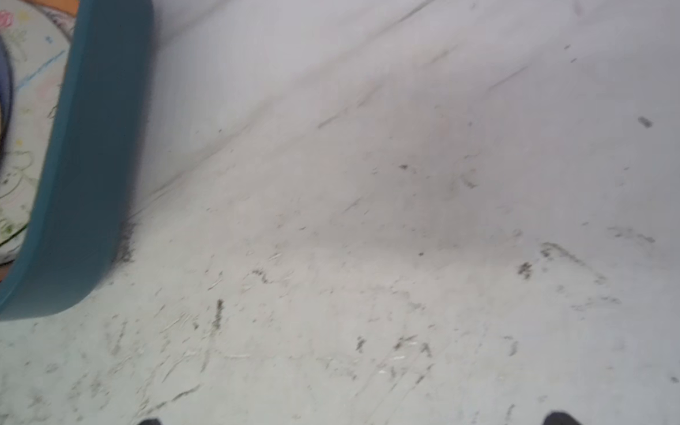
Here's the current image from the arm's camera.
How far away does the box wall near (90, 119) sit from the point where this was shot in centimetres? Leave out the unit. 21.2
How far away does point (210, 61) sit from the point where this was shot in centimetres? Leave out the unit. 27.3
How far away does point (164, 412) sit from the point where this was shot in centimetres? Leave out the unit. 22.0
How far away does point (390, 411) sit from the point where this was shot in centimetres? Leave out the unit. 19.9
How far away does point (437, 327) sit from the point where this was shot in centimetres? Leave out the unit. 20.5
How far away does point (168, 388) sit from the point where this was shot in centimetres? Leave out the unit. 22.3
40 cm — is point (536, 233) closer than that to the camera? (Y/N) Y
